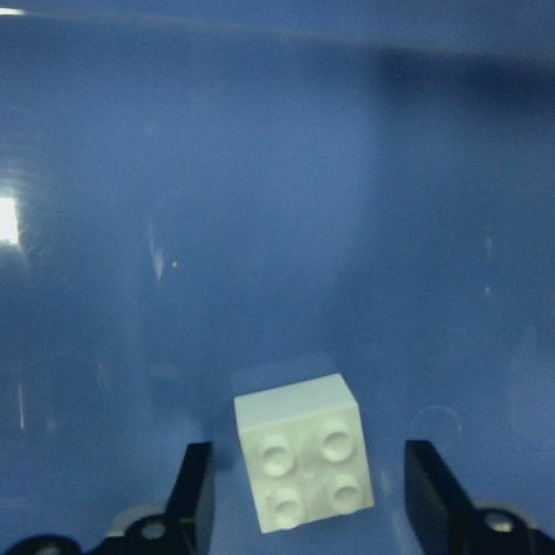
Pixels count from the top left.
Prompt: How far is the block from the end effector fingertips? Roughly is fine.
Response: approximately 2 cm

